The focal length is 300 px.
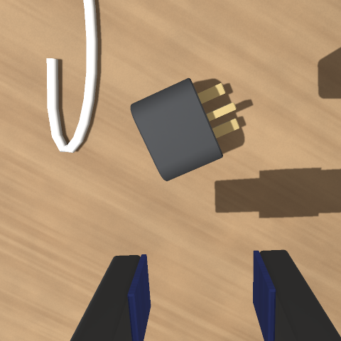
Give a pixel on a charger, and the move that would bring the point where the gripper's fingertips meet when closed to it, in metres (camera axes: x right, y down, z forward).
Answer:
(181, 127), offset (-0.006, -0.061, 0.040)

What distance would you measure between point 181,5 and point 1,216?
182mm

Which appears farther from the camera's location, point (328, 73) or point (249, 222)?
point (249, 222)

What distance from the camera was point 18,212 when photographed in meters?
0.213

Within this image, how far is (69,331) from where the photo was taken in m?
0.231

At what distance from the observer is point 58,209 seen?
0.211 m

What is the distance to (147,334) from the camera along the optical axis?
22.7cm

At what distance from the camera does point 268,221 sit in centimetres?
20.1

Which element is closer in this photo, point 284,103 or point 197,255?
point 284,103

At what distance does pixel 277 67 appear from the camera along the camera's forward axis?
180mm

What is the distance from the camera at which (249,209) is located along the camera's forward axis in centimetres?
20.0

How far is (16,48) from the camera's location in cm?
19.0

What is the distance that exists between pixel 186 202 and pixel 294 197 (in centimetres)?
7.3

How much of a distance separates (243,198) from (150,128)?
0.282ft

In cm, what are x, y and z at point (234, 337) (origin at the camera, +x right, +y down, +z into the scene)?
(4.8, 12.5, 22.2)

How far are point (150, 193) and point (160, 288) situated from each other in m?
0.072

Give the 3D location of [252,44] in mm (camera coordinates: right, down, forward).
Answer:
(50, -76, 179)
